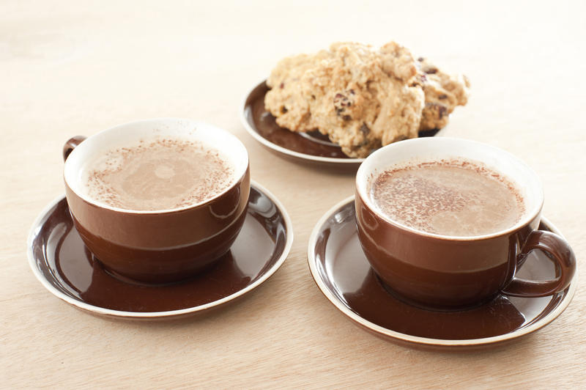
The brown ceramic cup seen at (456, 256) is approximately 8.6 centimeters in width.
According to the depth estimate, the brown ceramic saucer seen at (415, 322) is 48.5 centimeters from the camera.
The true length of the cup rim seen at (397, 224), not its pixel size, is 9.6 centimeters.
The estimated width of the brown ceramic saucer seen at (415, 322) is 12.8 centimeters.
